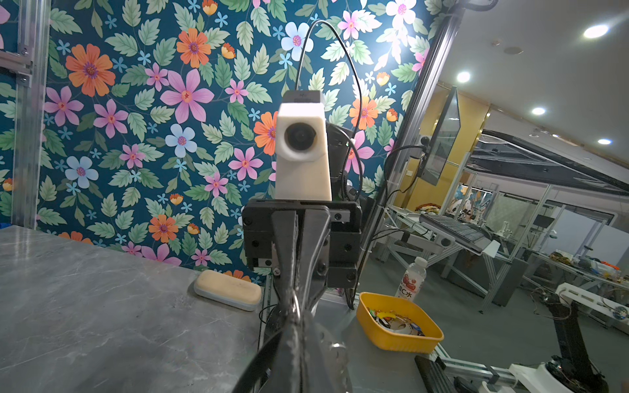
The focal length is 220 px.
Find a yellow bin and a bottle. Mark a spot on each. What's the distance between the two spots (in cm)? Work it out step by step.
Yellow bin: at (391, 341), depth ≈ 59.1 cm
Bottle: at (413, 277), depth ≈ 79.9 cm
Offset in the image plane ≈ 18.9 cm
Depth offset = 79.9 − 59.1 = 20.8 cm
Straight-line distance = √(offset in the image plane² + depth offset²) = √(18.9² + 20.8²) = 28.1 cm
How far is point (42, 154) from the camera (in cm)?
62.1
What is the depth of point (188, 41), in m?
0.59
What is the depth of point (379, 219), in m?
0.70
